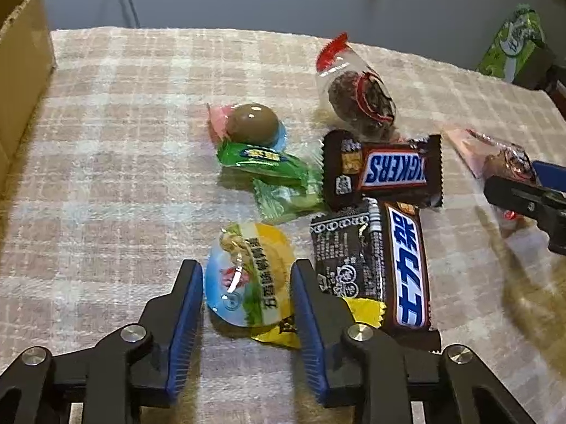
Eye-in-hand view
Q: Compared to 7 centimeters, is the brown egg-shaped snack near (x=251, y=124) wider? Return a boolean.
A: False
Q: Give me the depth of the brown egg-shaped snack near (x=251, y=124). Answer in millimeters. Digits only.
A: 169
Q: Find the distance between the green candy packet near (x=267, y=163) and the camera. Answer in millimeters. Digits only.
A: 158
